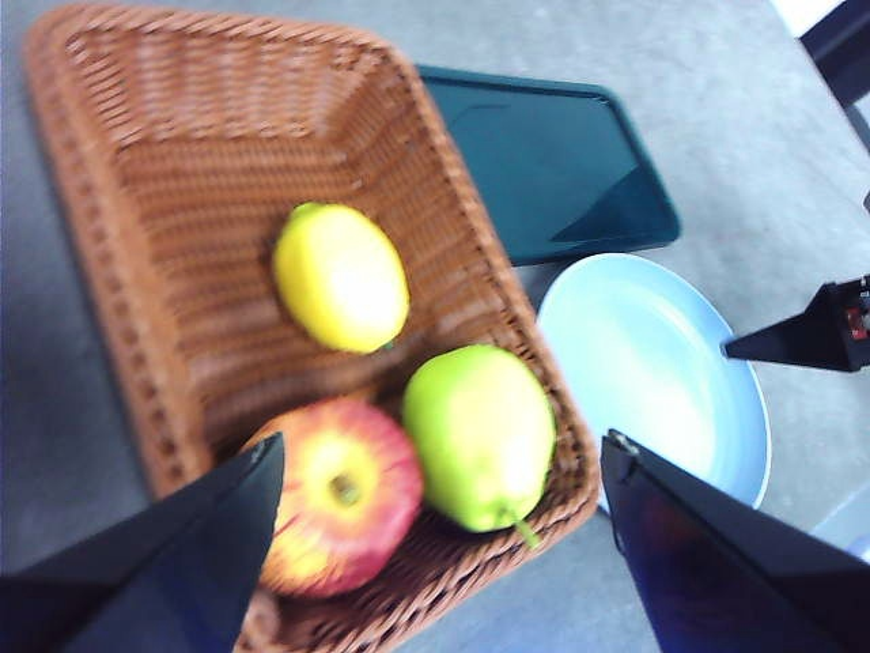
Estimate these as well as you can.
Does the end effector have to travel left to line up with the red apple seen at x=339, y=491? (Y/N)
Y
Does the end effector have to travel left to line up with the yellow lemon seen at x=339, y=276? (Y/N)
Y
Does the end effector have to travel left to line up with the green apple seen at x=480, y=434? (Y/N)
N
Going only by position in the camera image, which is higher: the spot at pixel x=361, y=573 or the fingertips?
the fingertips
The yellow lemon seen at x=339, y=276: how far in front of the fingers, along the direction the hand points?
6.2 inches
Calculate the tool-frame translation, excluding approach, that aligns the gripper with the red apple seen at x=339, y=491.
1.5 inches left and 2.6 inches down
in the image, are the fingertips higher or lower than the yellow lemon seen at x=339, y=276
lower
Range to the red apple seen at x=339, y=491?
9.0 inches
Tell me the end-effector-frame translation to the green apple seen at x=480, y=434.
0.6 inches right, 2.5 inches down and 4.5 inches forward
